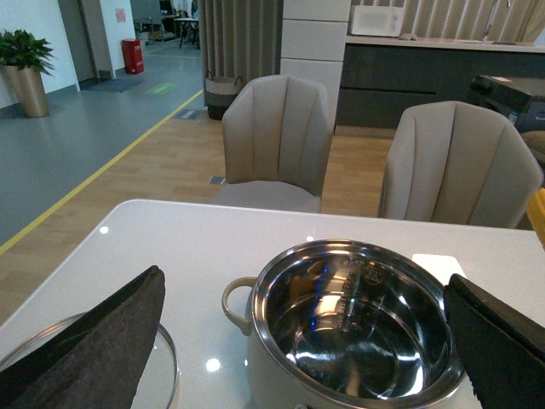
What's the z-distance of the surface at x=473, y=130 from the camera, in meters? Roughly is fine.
Somewhere near 1.10 meters.
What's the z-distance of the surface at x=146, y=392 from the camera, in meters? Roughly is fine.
Somewhere near 0.43 meters.
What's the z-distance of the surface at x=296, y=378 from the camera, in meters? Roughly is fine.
Somewhere near 0.31 meters.
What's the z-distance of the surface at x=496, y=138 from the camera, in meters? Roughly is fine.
Somewhere near 1.09 meters.
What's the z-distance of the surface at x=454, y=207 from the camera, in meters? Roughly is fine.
Somewhere near 1.18 meters.
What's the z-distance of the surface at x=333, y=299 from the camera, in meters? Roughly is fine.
Somewhere near 0.47 meters.
